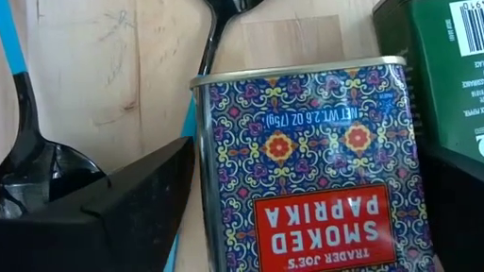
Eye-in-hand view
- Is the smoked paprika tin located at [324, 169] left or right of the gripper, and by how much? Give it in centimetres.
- Should be 0.3 cm right.
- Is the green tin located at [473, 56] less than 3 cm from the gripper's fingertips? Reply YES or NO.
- NO.
